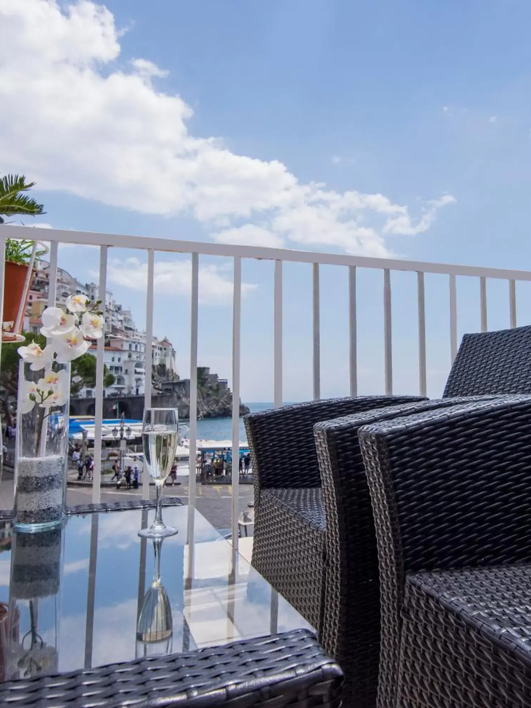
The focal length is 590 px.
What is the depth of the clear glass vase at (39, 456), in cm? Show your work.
Edges: (46, 367), (40, 531)
Real size ≈ 33.9 cm
Size in pixels = √((46 - 40)² + (531 - 367)²) = 164 px
Distance from the camera = focal length · real size / size in pixels = 590 · 33.9 / 164 = 122.0 cm
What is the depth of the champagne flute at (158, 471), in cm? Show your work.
Edges: (160, 408), (157, 541)
Real size ≈ 28.3 cm
Size in pixels = √((160 - 157)² + (541 - 408)²) = 133 px
Distance from the camera = focal length · real size / size in pixels = 590 · 28.3 / 133 = 125.5 cm
